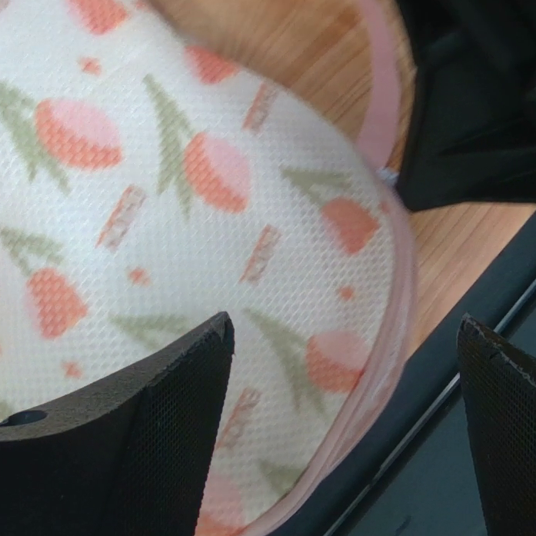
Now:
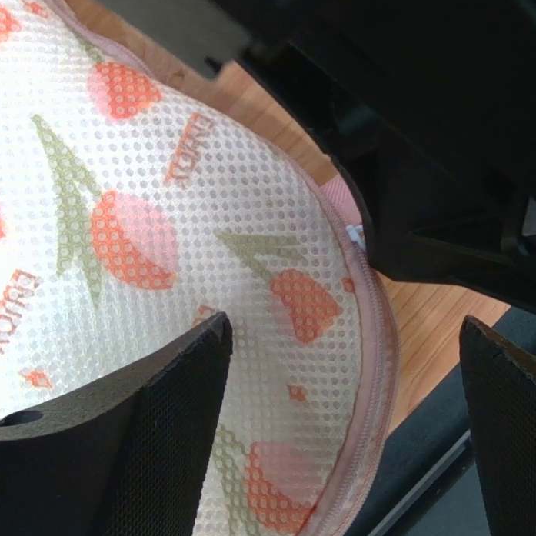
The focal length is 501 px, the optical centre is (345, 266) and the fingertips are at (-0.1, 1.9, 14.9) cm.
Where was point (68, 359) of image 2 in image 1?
[163, 261]
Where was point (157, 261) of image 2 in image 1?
[234, 188]
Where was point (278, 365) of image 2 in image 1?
[330, 273]
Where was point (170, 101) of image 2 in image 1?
[244, 74]
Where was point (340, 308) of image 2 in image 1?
[378, 225]
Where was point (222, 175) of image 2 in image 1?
[286, 126]
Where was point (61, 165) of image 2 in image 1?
[164, 112]
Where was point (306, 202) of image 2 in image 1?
[350, 149]
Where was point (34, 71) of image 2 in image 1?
[143, 46]
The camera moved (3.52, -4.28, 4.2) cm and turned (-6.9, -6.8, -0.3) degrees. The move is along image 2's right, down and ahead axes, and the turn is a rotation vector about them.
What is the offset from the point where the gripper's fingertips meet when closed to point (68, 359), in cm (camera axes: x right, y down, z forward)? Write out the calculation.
In image 1: (163, 261)
Lens distortion: small
Without the rotation = (163, 261) rotated by (6.9, 6.8, 0.3) degrees = (227, 201)
Disparity in x = 227 − 68 = 159 px
Pixels from centre = 227 − 345 = -118 px
Depth = (focal length × move right − pixels from centre × move ahead) / disparity = (501 × 3.52 − (-118) × 4.2) / 159 = (1763.52 − (-495.6)) / 159 = 2259.12 / 159 = 14.2 cm
Right of the camera = (x − centre x) × depth / focal length = (68 − 345) × 14.2 / 501 = -7.9 cm
Down from the camera = (y − centre y) × depth / focal length = (359 − 266) × 14.2 / 501 = 2.6 cm
Offset = (right, down, depth) − fingertips = (-7.9, 2.6, 14.2) − (-0.1, 1.9, 14.9) = (-7.8, 0.7, -0.7) cm
Would closing now pinch that exact spot? no
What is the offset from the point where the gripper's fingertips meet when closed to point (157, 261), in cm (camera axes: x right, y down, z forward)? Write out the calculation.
In image 1: (234, 188)
Lens distortion: small
Without the rotation = (234, 188) rotated by (6.9, 6.8, 0.3) degrees = (294, 126)
Disparity in x = 294 − 157 = 137 px
Pixels from centre = 294 − 345 = -51 px
Depth = (focal length × move right − pixels from centre × move ahead) / disparity = (501 × 3.52 − (-51) × 4.2) / 137 = (1763.52 − (-214.2)) / 137 = 1977.72 / 137 = 14.4 cm
Right of the camera = (x − centre x) × depth / focal length = (157 − 345) × 14.4 / 501 = -5.4 cm
Down from the camera = (y − centre y) × depth / focal length = (261 − 266) × 14.4 / 501 = -0.1 cm
Offset = (right, down, depth) − fingertips = (-5.4, -0.1, 14.4) − (-0.1, 1.9, 14.9) = (-5.3, -2.0, -0.5) cm
Would closing now pinch that exact spot? no
